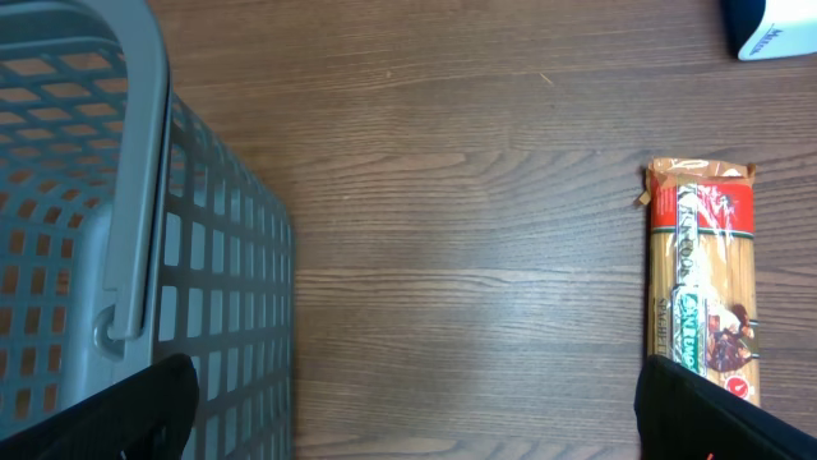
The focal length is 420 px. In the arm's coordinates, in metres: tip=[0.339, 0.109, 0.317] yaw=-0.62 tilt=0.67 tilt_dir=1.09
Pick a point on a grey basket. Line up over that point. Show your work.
Grey basket: at (146, 231)
Spot straight below the gripper: (444, 331)
Gap right in the picture ≈ -0.106 m
Gap up in the picture ≈ 0.045 m
Picture right, in the arm's axes = (cos(yaw), sin(yaw)) = (cos(-0.62), sin(-0.62)) = (0.814, -0.581)
Picture up, in the arm's axes = (-sin(yaw), cos(yaw)) = (0.581, 0.814)
Move = gap right × picture right + gap up × picture up = -0.106 × (0.814, -0.581) + 0.045 × (0.581, 0.814) = (-0.060, 0.098) m
Target = tip + move = (0.339, 0.109) + (-0.060, 0.098) = (0.279, 0.207) m
Distance to move = √((-0.060)² + 0.098²) = 0.115 m
Lined up before moving (within 0.02 m)? 0.115 ≥ 0.02, so no
